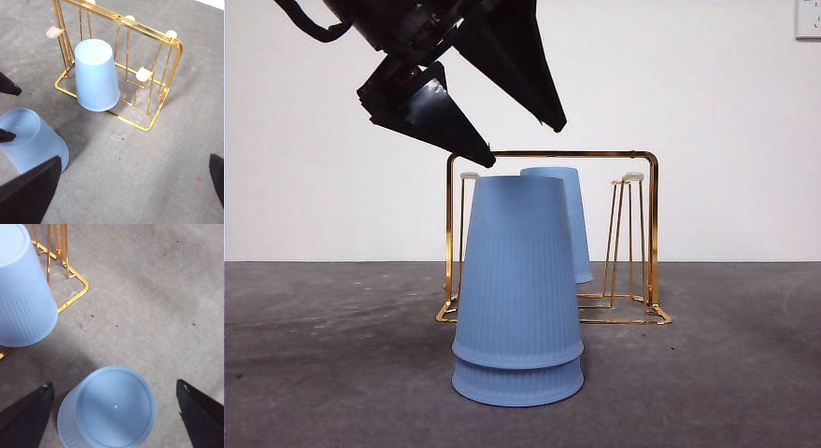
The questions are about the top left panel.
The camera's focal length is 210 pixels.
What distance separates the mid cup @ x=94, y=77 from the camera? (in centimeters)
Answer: 32.3 centimeters
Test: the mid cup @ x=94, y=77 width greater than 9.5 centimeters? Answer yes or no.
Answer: No
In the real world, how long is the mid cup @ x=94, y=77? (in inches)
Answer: 4.8 inches
